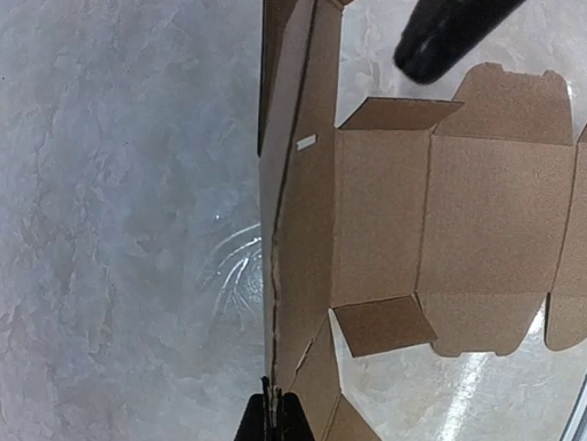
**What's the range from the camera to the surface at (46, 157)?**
The depth is 31.4 cm.

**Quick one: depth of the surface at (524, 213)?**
It's roughly 21.7 cm from the lens.

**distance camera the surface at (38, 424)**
Somewhere near 30.8 cm.

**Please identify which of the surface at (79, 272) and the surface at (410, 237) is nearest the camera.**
I'd say the surface at (410, 237).

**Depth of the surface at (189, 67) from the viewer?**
About 29.4 cm from the camera.

